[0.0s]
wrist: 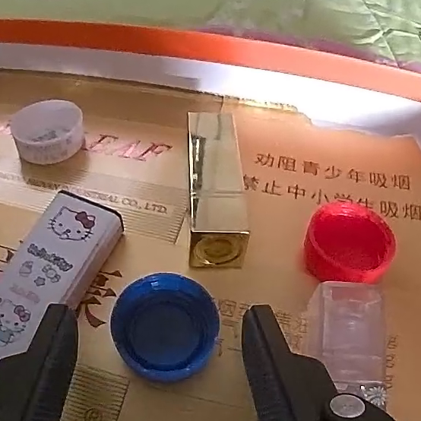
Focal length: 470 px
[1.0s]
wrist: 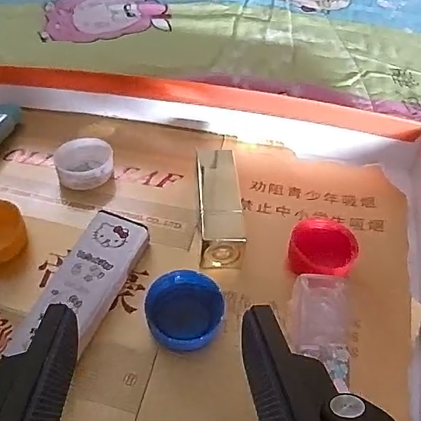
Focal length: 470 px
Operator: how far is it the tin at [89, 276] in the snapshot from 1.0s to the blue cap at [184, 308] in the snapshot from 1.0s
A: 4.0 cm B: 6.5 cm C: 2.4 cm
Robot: A
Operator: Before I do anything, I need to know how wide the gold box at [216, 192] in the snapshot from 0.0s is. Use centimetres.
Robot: 1.8 cm
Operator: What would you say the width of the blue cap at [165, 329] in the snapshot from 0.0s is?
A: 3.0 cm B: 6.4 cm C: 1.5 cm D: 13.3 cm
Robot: A
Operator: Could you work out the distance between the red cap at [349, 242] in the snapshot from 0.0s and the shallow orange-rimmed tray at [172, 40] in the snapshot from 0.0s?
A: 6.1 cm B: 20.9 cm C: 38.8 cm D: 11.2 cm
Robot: D
